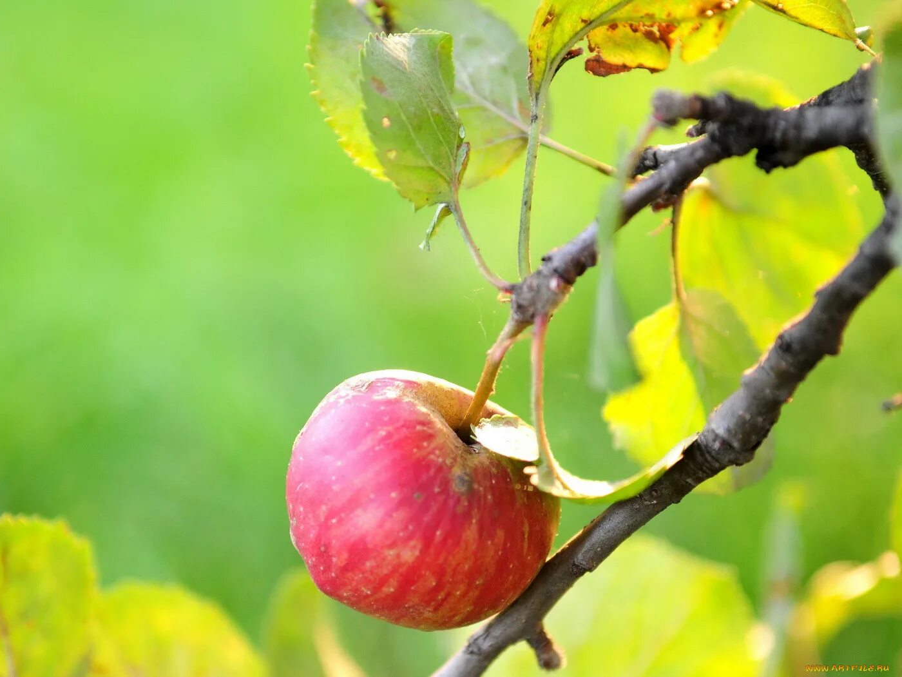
**check: width of the apple on branch located at x=412, y=505 < 0.04 m?
a: No
b: Yes**
a

**What's the camera's distance to the apple on branch located at x=412, y=505?
a: 0.94 m
b: 0.58 m
c: 0.36 m
d: 1.53 m**
c

**Can you estimate how long the leaf stem located at x=527, y=187 is?
a: 0.02 m
b: 0.05 m**
b

**How far does the leaf stem located at x=527, y=187 sit from the tree branch located at x=700, y=154?
a: 0.04 m
b: 0.02 m
c: 0.08 m
d: 0.01 m**
a

